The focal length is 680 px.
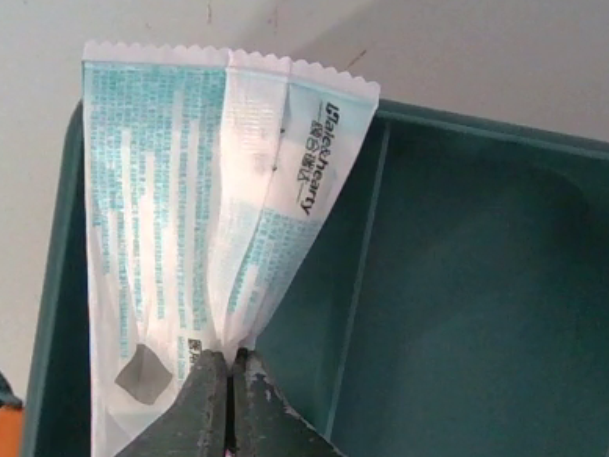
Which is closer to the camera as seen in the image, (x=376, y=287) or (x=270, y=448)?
(x=270, y=448)

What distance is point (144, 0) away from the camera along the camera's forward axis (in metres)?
0.288

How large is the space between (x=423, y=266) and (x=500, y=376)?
4.0 centimetres

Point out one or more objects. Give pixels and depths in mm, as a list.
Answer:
- white-and-teal printed packet (191, 207): 139 mm
- tray (490, 315): 199 mm

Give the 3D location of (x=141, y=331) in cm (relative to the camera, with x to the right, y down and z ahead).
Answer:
(-3.5, 2.2, 14.1)

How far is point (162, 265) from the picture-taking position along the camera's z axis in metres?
0.140

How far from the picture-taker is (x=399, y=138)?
0.595ft

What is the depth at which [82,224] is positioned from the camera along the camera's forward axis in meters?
0.166

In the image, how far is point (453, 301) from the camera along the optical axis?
19.6cm

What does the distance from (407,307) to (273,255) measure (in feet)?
0.225

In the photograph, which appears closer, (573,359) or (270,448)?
(270,448)

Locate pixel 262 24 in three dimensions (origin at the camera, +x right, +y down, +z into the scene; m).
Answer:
(-0.019, -0.087, 0.295)

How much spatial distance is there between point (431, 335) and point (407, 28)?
0.523 feet

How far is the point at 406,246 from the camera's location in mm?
191

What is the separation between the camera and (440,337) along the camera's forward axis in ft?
0.640

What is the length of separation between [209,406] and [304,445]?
0.071 ft

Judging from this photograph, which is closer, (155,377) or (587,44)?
(155,377)

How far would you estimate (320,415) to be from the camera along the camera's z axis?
17.9 centimetres
